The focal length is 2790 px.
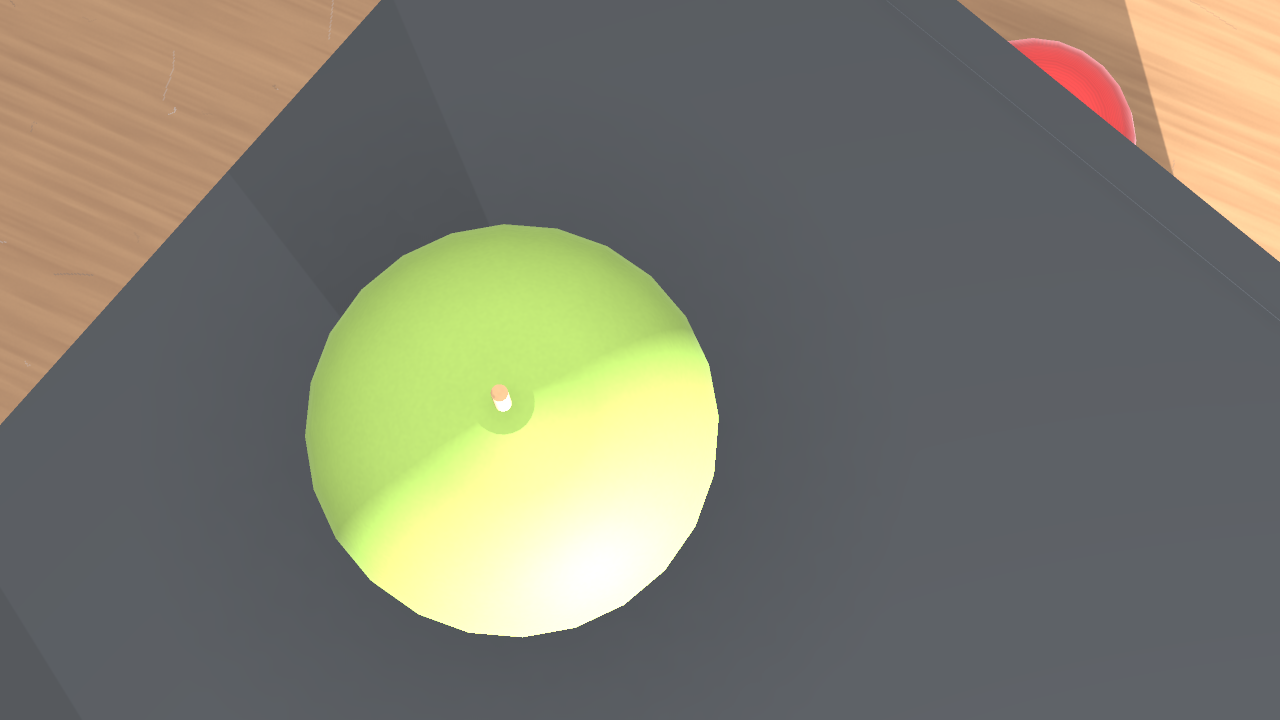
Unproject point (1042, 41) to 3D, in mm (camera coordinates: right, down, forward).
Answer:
(128, -101, 888)

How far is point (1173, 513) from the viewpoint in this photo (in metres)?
0.466

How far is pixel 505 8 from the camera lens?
1.576 ft

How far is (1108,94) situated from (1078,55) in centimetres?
1.6

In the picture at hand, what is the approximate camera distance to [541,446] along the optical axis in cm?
40.9

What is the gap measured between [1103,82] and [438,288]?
1.639 feet

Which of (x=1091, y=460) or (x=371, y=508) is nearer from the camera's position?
(x=371, y=508)

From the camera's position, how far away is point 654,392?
0.417 metres

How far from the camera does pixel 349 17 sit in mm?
937

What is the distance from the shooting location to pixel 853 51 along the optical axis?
0.479 m

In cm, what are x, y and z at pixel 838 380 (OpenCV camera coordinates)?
(3.3, 0.3, 47.0)

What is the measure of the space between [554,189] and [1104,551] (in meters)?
0.111

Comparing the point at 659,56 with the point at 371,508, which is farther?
the point at 659,56

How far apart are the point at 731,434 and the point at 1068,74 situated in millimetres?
434

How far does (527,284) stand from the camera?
417 millimetres

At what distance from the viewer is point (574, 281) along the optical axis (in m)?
0.419

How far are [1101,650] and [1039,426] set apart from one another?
3.9 centimetres

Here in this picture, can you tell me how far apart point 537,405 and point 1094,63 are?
1.678 ft

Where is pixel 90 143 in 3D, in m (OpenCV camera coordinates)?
(-0.183, -0.072, 0.931)

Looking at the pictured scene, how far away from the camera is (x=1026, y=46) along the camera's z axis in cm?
88.2

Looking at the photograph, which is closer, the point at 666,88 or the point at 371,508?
the point at 371,508
